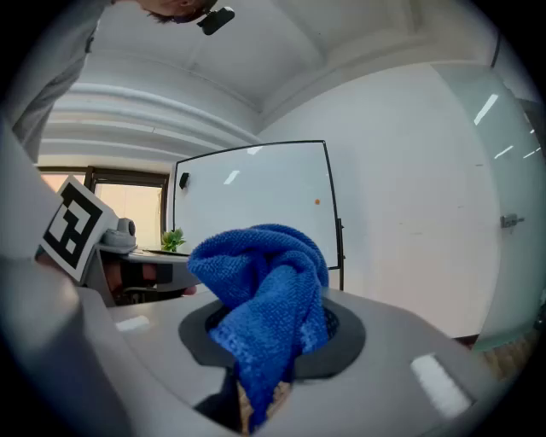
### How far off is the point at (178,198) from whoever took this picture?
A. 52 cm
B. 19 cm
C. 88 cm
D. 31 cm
C

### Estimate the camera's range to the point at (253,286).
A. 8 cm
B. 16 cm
A

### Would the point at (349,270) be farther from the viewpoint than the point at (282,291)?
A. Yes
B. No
A

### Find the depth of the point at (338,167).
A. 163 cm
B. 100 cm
B

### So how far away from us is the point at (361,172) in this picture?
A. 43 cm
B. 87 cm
B

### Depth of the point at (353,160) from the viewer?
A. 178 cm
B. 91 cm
B

